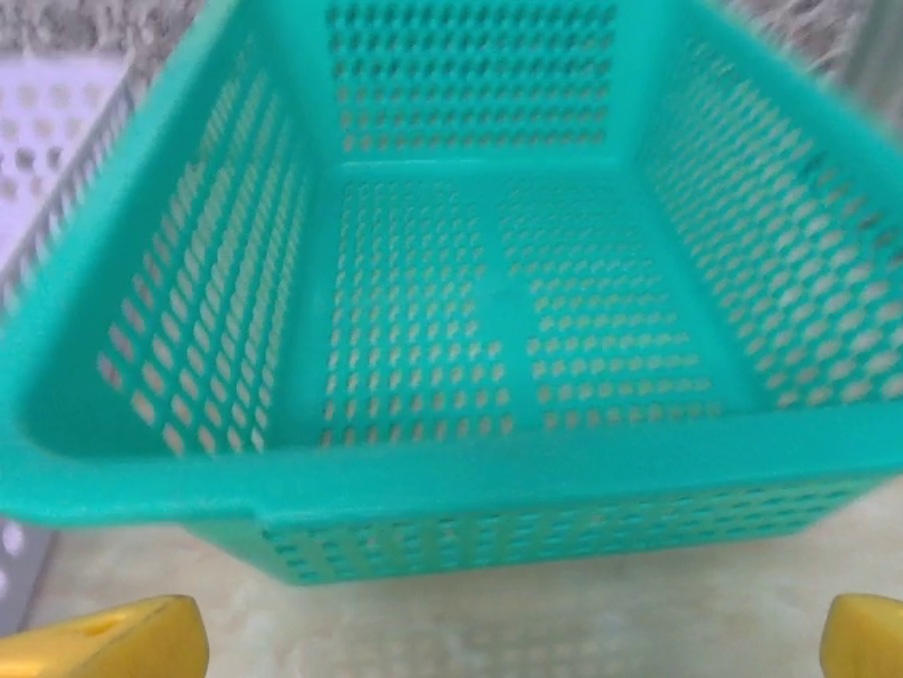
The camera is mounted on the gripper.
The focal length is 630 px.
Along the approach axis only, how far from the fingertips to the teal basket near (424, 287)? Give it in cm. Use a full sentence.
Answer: Moving straight along its axis, the tool tip reaches the level of the teal basket after 23.7 cm.
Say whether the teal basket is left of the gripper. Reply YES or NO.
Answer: YES
